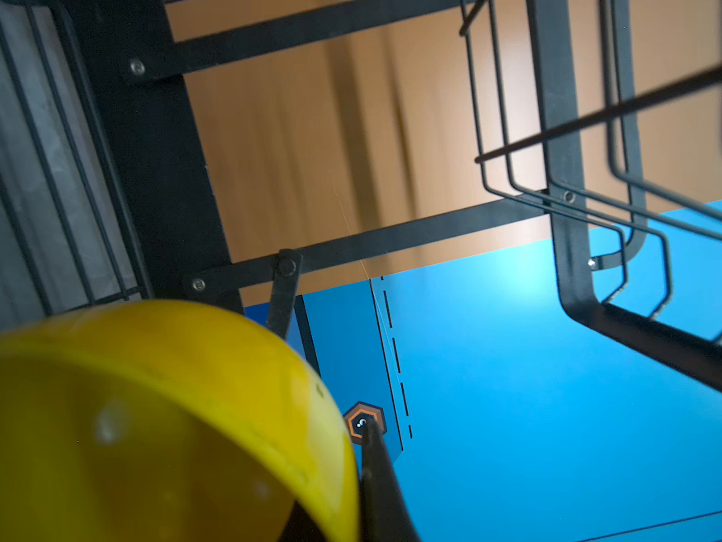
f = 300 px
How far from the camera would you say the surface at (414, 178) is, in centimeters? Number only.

26.0

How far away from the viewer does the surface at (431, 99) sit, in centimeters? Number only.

24.5

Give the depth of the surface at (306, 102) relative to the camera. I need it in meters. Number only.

0.247

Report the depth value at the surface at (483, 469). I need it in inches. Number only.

12.8

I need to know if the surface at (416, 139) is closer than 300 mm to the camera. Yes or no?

Yes.

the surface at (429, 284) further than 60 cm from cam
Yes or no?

No.

